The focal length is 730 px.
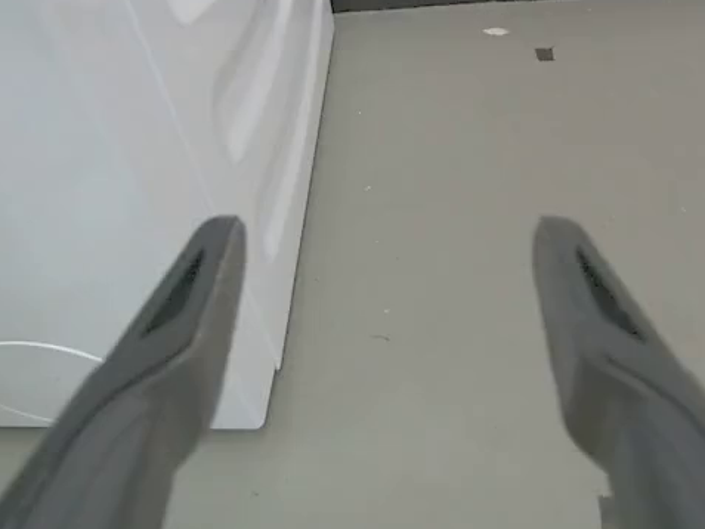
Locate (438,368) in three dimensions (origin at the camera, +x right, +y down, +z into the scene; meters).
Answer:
(0.062, 0.074, 0.528)

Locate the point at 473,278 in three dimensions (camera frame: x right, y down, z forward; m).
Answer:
(0.095, 0.011, 0.569)

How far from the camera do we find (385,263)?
589 mm

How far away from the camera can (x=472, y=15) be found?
76.9 cm

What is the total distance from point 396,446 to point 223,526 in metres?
0.12

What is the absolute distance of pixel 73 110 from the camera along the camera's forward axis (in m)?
0.27

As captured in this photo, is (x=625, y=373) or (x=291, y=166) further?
(x=291, y=166)

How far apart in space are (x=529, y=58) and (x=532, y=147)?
0.410 ft

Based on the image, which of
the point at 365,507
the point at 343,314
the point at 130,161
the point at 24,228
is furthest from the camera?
the point at 343,314

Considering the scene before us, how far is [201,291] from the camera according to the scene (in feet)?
0.31

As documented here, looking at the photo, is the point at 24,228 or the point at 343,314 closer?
the point at 24,228

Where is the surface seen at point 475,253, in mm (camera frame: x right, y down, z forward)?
(99, -9, 582)

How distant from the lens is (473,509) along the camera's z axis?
466mm

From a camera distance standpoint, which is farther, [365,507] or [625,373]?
[365,507]

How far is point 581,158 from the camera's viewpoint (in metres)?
0.63

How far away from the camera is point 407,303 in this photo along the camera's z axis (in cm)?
56.4

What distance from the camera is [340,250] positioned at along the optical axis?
1.976ft

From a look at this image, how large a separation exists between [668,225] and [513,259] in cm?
12.8

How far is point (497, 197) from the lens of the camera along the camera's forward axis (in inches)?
24.16

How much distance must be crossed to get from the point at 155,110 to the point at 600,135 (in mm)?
450

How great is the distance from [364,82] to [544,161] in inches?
8.26

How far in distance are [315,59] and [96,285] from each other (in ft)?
1.28

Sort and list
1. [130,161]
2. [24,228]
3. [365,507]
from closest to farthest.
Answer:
1. [130,161]
2. [24,228]
3. [365,507]
